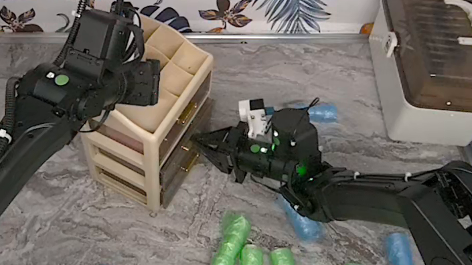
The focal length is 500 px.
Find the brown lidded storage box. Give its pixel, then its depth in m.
(443, 49), 1.006 m
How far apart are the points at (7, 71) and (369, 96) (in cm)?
84.1
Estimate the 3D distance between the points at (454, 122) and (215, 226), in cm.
50.8
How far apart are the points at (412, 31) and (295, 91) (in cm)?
27.2
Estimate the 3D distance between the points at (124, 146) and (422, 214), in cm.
47.5
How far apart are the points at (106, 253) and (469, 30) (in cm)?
81.1
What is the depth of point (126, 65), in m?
0.665
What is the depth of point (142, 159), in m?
0.827
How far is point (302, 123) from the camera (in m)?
0.742
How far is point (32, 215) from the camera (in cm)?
94.8
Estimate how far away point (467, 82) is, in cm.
95.3
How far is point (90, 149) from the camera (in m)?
0.899
